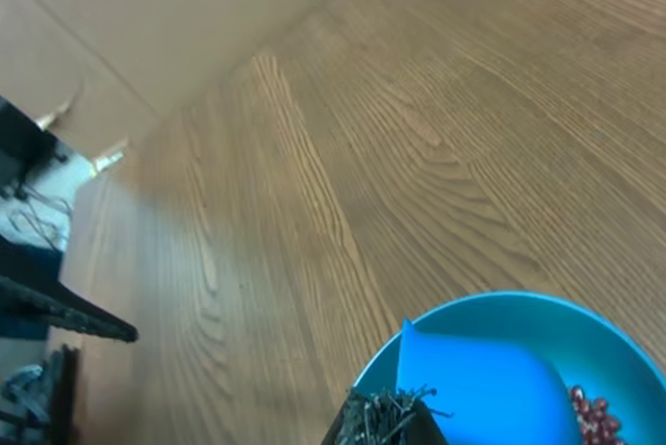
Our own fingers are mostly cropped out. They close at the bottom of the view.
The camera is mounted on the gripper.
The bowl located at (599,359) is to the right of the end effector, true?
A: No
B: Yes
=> B: Yes
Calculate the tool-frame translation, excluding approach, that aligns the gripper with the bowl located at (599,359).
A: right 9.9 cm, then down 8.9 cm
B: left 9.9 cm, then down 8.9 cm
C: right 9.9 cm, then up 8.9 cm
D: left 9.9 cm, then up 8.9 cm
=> A: right 9.9 cm, then down 8.9 cm
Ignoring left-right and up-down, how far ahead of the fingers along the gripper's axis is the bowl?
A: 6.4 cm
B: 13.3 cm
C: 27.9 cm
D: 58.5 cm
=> B: 13.3 cm
